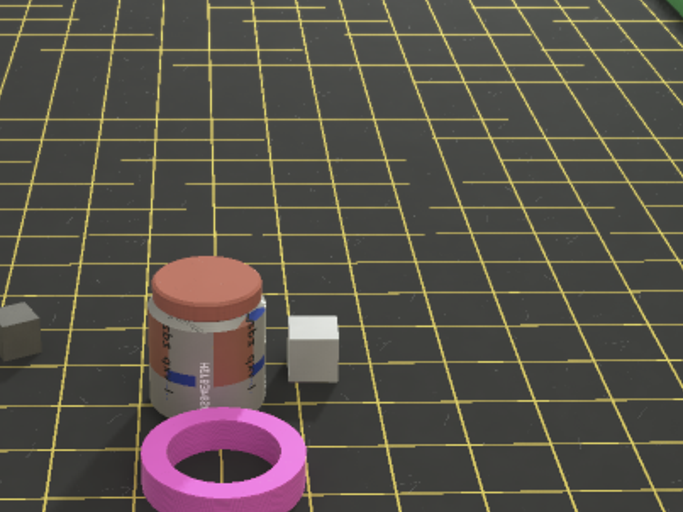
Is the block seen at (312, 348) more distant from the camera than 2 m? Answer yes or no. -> no
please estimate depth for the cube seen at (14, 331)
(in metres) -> 1.140 m
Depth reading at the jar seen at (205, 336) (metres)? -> 1.034 m
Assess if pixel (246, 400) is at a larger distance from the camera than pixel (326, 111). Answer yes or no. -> no
